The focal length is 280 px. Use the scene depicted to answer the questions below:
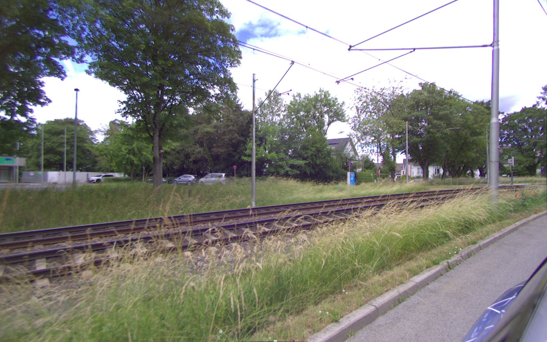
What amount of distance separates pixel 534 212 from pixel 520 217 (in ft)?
5.01

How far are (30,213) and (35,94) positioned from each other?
6.05 metres

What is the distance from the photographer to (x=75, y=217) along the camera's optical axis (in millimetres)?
12814

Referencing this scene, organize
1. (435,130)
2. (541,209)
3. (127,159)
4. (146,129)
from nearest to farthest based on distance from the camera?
1. (541,209)
2. (146,129)
3. (127,159)
4. (435,130)

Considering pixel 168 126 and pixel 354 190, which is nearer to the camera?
pixel 168 126

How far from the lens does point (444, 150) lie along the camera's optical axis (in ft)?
122

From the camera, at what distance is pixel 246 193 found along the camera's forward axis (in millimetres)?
19006

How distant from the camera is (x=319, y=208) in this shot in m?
13.1

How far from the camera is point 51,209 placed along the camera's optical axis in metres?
12.7

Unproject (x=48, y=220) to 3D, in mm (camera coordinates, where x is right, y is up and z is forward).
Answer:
(-9767, -2225, 12467)

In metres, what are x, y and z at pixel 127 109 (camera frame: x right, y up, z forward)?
(-9.17, 3.63, 18.26)

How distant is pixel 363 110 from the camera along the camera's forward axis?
3131cm

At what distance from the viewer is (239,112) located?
43566 mm

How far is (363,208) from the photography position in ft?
45.0

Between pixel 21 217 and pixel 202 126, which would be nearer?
pixel 21 217

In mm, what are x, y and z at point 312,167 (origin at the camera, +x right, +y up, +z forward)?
(6394, 79, 42103)

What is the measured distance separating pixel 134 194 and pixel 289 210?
353 inches

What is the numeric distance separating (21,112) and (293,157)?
105 ft

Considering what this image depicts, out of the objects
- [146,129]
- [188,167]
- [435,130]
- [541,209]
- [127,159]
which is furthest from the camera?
[188,167]

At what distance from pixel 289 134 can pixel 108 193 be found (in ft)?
94.5

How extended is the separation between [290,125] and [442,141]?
19.7 meters

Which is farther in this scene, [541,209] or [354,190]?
[354,190]

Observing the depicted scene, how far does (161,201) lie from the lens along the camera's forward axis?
16.0 m
